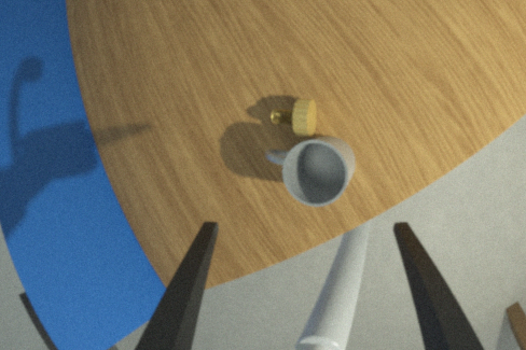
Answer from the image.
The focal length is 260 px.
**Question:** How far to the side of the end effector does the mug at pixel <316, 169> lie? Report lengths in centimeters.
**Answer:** Looks like 2.6 centimeters to the right.

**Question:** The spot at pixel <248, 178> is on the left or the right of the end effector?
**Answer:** Hmm, left.

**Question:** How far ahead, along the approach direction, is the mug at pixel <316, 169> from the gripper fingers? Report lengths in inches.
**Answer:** 7.9 inches from the fingertips.

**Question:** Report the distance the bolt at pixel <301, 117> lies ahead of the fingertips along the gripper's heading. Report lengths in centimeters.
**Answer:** Roughly 19.4 centimeters ahead of the tips.

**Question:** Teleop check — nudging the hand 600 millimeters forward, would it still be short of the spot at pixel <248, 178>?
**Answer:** Nope

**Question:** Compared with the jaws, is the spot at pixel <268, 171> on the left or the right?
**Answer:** Left, as far as I can tell.

